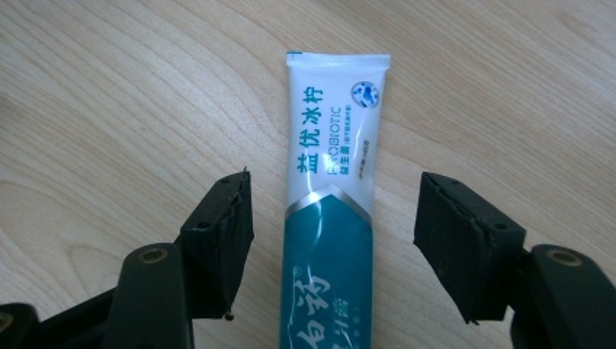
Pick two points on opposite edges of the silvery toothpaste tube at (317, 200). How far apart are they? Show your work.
Physical span ≈ 3.4 cm
Edge pixels: (287, 200), (372, 202)
Apparent span = sqrt((372 - 287)^2 + (202 - 200)^2) = 85 px
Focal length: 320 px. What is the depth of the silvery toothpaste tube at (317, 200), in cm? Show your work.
Depth = focal length * physical span / apparent span = 320 * 3.4 / 85 = 12.8 cm
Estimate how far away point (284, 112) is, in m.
0.145
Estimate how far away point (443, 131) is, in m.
0.145
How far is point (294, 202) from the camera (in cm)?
12.0
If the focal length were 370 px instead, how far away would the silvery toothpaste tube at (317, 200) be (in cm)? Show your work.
Depth = focal length * physical span / apparent span = 370 * 3.4 / 85 = 14.8 cm
